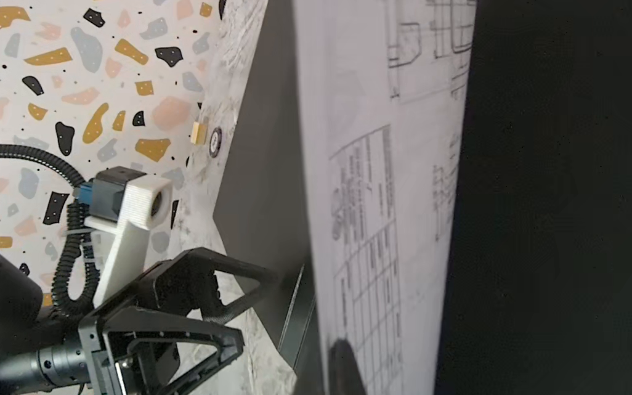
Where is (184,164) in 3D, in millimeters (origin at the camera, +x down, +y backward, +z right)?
(-60, -753, -234)

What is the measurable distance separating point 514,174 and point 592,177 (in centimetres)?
3.4

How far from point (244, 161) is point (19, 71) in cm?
39.7

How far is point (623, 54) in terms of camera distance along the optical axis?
15.4 centimetres

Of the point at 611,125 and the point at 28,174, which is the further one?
the point at 28,174

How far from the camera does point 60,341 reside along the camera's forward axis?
0.318m

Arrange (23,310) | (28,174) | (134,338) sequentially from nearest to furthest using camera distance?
(134,338)
(23,310)
(28,174)

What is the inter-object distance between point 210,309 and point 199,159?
12.00 inches

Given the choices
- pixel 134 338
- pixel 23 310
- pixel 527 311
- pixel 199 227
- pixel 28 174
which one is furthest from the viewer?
pixel 28 174

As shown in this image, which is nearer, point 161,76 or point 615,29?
point 615,29

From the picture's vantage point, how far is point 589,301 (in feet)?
0.539

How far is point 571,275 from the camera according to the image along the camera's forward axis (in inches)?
6.71

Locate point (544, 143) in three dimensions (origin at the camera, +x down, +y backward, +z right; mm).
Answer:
(-23, -180, 102)

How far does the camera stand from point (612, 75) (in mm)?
157

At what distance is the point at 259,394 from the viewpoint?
392mm

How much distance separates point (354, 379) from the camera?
8.5cm

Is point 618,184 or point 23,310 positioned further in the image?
point 23,310

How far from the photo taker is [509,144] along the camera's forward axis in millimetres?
195

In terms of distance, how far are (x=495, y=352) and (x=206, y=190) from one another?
1.495ft

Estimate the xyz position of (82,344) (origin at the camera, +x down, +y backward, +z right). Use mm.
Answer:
(84, -284, -146)

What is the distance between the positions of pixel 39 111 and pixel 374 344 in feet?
2.258

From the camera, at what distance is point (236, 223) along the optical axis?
0.467 meters

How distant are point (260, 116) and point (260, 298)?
180mm
